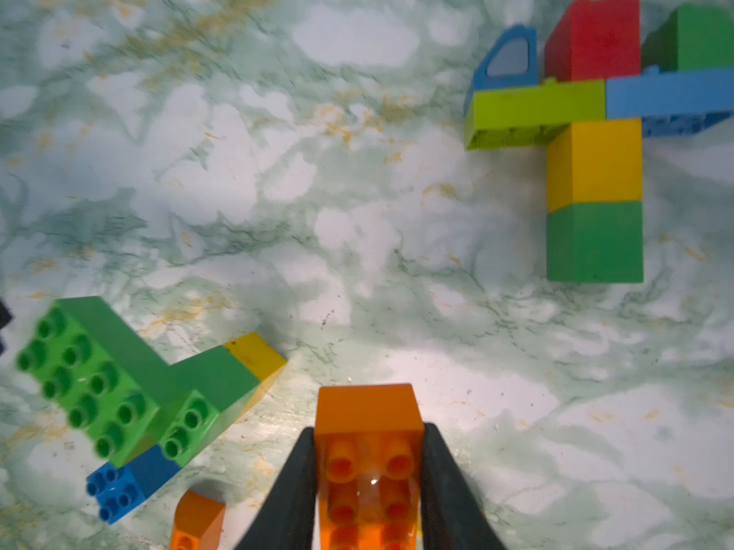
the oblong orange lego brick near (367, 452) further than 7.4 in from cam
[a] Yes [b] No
b
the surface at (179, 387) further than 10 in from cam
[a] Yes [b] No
b
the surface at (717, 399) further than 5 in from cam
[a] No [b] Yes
b
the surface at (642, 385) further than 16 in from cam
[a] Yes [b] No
b
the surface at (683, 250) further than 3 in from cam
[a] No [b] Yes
b
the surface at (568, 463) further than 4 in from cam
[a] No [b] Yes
b
